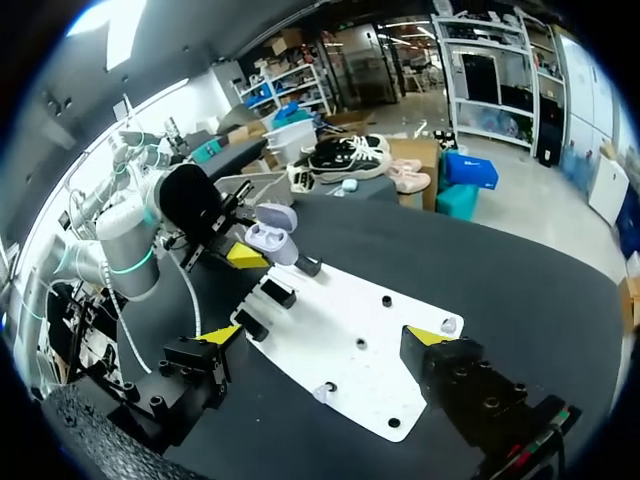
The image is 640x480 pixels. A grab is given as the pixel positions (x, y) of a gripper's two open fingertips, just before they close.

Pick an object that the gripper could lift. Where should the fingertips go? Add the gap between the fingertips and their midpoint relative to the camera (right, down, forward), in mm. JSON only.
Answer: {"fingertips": [[432, 324], [459, 339]], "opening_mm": 37, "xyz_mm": [132, 88, 190]}

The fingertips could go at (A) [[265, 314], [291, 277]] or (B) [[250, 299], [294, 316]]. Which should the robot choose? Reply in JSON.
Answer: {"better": "A", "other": "slips"}

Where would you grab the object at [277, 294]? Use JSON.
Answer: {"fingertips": [[273, 309], [290, 286]]}

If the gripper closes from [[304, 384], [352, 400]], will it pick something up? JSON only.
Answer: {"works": true}

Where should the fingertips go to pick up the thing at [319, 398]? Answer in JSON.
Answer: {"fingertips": [[313, 397], [341, 389]]}

